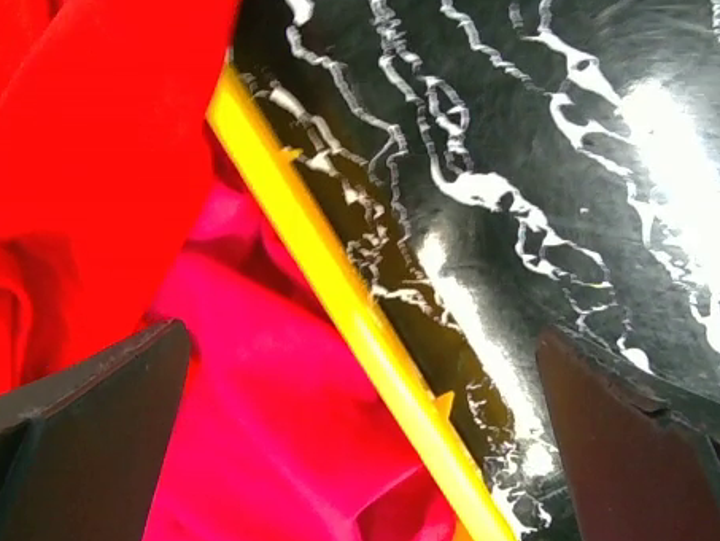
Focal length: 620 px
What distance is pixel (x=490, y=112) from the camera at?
Around 255 millimeters.
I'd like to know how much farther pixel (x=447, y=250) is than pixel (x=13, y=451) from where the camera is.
Just about 190 millimeters.
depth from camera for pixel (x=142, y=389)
Roughly 123 millimeters from the viewpoint.
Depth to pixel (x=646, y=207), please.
Looks like 248 millimeters.
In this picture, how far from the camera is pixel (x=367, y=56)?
Close to 262 millimeters.
